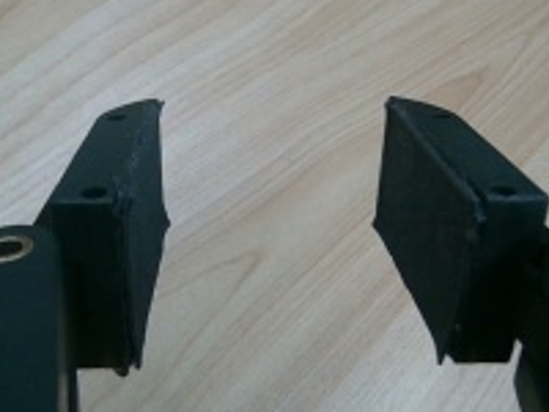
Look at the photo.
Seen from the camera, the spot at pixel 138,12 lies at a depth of 228 mm.
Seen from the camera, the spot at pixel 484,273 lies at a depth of 83 mm.
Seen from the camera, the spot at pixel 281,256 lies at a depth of 186 mm.
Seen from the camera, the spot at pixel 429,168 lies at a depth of 95 mm.
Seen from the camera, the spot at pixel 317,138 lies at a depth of 217 mm.
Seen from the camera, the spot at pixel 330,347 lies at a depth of 175 mm.
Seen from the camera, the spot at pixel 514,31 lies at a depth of 290 mm.
